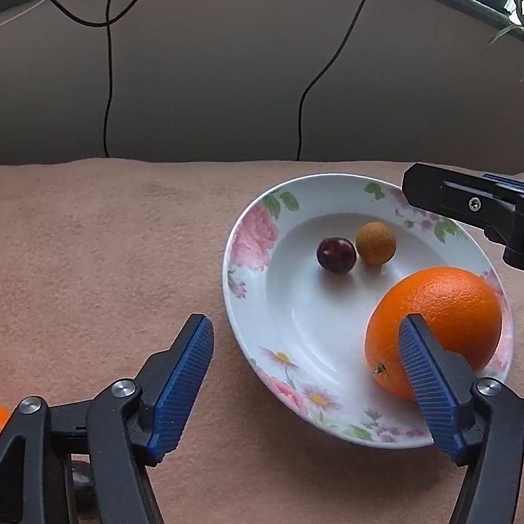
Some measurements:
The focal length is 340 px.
Carrying the dark plum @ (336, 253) to the cloth @ (68, 273) means a horizontal move to the left in the frame.
For the small brownish fruit @ (376, 243) to get to the cloth @ (68, 273), it must be dragged across the image to the left.
To place the plate @ (299, 318) at the cloth @ (68, 273), the robot would have to move it horizontally to the left in the image.
